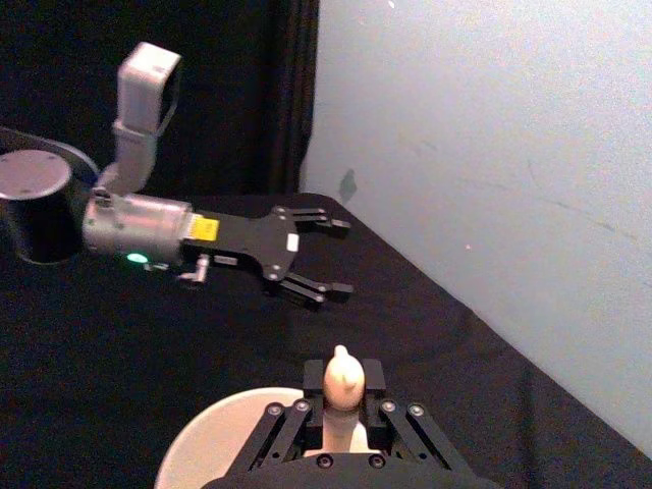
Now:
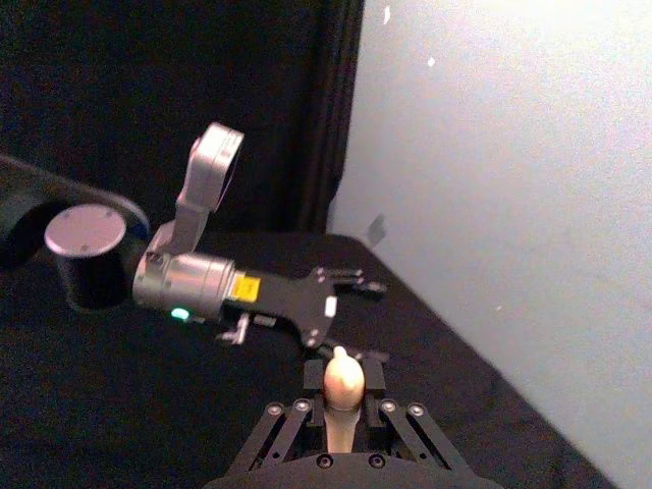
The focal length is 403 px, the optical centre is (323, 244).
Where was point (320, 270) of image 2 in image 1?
[281, 209]
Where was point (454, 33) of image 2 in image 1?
out of view
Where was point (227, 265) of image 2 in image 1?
[182, 207]
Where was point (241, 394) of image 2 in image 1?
[212, 343]
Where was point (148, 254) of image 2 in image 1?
[95, 196]
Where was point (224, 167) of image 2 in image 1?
[159, 83]
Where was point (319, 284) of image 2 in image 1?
[280, 222]
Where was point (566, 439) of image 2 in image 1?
[534, 364]
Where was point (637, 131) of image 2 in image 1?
[592, 51]
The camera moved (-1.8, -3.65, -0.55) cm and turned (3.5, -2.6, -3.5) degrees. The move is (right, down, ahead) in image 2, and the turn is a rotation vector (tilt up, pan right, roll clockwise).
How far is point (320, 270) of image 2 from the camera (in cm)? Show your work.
Same point in image 1: (281, 209)
Lens distortion: small
Without the rotation = (281, 209) rotated by (-3.5, 2.6, 3.5) degrees = (301, 232)
Shift in y = 232 - 270 = -38 px
Pixels from centre = 232 - 244 = -12 px
Depth = (focal length * move down - pixels from centre * move ahead) / shift = (403 * (-3.65) - (-12) * (-0.55)) / (-38) = (-1470.95 - 6.6) / (-38) = -1477.55 / (-38) = 38.9 cm
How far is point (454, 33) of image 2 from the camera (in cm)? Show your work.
Same point in image 1: out of view, so can't triangulate
Estimated depth ≈ 60.9 cm
